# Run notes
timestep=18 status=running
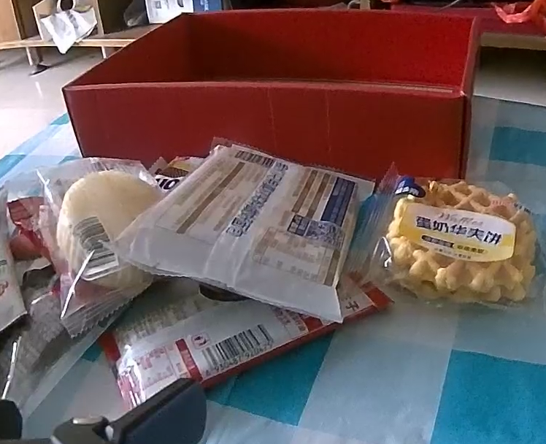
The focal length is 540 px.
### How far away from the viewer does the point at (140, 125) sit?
0.371 metres

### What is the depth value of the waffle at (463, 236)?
0.251 metres

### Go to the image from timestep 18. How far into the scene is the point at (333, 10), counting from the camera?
0.457 metres

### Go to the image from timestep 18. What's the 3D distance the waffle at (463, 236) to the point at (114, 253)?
0.164 metres

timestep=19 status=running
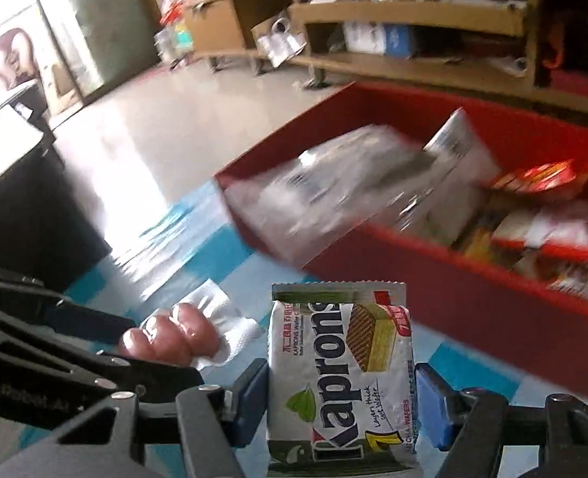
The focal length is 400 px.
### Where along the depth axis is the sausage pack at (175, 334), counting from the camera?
0.188 metres

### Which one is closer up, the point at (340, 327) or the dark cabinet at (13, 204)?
the point at (340, 327)

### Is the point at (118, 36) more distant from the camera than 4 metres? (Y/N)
N

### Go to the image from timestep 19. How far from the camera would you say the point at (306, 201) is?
0.233 metres

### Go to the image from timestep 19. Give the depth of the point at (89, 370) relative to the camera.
0.117 metres

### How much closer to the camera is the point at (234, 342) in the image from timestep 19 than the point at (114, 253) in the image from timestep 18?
0.054 metres

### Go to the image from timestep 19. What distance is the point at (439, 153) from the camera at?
0.243 metres

